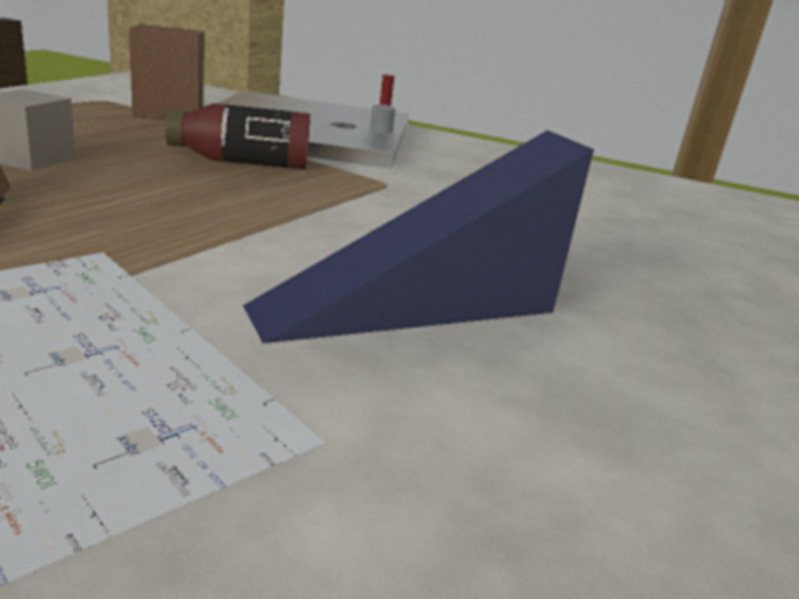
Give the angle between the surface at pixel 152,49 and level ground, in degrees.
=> 90°.
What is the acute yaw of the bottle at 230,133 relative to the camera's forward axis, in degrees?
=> 83°.
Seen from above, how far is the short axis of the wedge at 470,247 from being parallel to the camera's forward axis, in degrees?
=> 25°.
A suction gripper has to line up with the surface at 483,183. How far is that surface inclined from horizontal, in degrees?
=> 29°.
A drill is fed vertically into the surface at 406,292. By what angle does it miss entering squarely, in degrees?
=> 90°.
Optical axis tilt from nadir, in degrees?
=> 65°.
